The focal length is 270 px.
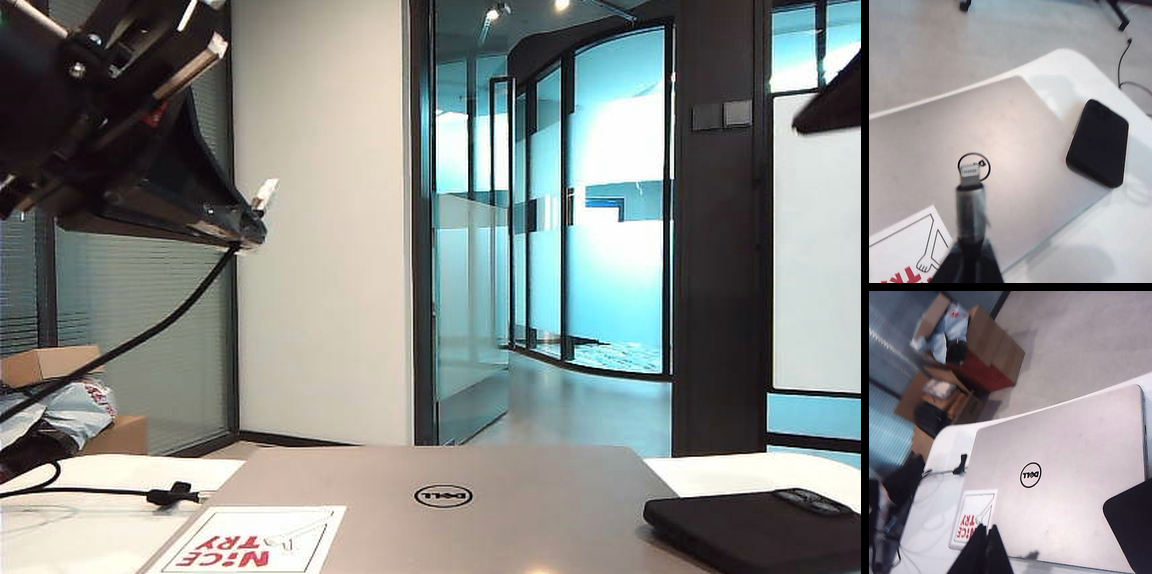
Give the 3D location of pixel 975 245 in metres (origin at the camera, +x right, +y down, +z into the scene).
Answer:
(-0.011, 0.034, 0.086)

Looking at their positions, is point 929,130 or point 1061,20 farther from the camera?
point 1061,20

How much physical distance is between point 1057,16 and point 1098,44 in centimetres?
37.3

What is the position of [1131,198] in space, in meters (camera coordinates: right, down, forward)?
(0.170, 0.081, 0.387)

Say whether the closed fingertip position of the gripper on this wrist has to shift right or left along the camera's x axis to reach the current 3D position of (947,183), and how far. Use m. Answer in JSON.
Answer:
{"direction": "left", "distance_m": 0.058}

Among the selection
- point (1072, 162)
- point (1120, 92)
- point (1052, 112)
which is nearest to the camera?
point (1072, 162)

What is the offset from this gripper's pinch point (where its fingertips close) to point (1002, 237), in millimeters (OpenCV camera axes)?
(5, 64, 189)

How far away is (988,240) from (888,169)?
0.13 meters

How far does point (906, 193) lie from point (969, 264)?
216mm

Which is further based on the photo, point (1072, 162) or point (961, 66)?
point (961, 66)

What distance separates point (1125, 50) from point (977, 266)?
7.386 ft

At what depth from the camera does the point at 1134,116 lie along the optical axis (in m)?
0.50

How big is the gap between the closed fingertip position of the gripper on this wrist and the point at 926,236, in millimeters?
190

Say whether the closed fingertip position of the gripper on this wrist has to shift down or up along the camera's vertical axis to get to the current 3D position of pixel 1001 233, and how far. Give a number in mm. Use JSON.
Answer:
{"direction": "down", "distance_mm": 60}

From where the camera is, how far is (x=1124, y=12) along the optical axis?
2.45m

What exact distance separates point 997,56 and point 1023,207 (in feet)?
4.58

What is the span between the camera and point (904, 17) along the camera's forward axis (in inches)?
60.76

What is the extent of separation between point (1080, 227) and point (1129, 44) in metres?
2.15

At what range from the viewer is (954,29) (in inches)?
63.36

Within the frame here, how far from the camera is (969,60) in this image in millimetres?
1492

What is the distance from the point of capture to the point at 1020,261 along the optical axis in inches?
11.34

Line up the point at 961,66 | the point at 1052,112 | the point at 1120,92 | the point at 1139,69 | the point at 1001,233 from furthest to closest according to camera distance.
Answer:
1. the point at 1139,69
2. the point at 961,66
3. the point at 1120,92
4. the point at 1052,112
5. the point at 1001,233

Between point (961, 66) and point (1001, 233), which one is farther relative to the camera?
point (961, 66)

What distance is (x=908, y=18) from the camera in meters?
1.55

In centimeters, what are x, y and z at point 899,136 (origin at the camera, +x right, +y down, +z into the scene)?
(-13.3, -0.6, 31.4)

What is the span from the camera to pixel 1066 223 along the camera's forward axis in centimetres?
31.7

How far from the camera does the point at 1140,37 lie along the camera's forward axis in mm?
2235
